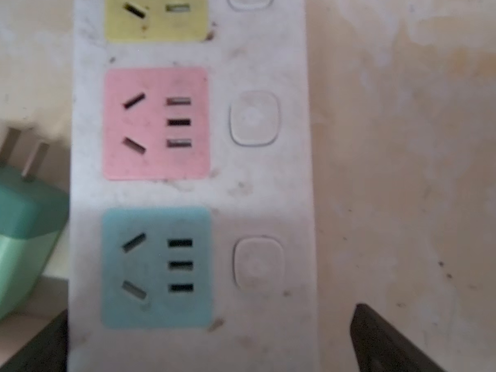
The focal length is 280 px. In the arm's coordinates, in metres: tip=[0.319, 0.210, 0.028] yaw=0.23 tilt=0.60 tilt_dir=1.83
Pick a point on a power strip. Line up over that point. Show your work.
Power strip: pixel (193, 293)
Going straight down, the gripper lands at: (210, 307)
Offset right in the picture ≈ -0.004 m
Offset up in the picture ≈ 0.015 m
Picture right, in the arm's axes = (cos(yaw), sin(yaw)) = (cos(0.23), sin(0.23)) = (0.974, 0.228)
Picture up, in the arm's axes = (-sin(yaw), cos(yaw)) = (-0.228, 0.974)
Move = offset right × picture right + offset up × picture up = -0.004 × (0.974, 0.228) + 0.015 × (-0.228, 0.974) = (-0.007, 0.014) m
Goal = tip + move = (0.319, 0.210) + (-0.007, 0.014) = (0.312, 0.224) m
Distance to move = √((-0.007)² + 0.014²) = 0.016 m
Lined up to begin with (within 0.02 m)? 0.016 < 0.02, so yes
